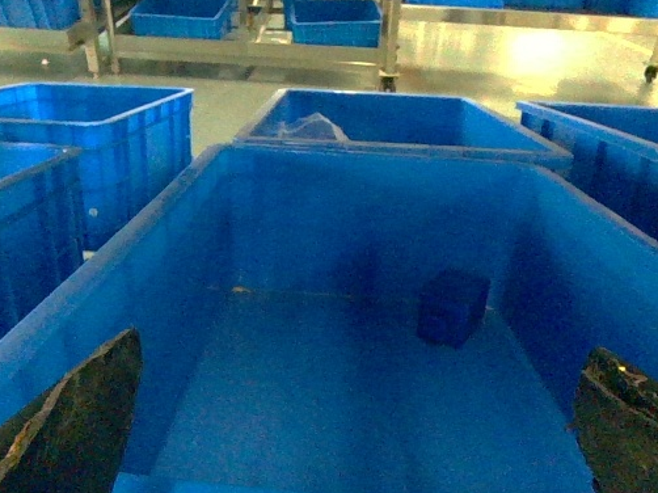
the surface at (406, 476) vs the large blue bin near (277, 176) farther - The large blue bin near (277, 176).
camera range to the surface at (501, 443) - 38.9 centimeters.
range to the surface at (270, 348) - 48.0 centimeters.
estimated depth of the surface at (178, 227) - 36.9 centimeters.
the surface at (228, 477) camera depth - 35.1 centimeters.
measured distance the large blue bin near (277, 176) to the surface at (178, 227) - 17.4 centimeters.
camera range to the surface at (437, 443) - 38.9 centimeters.
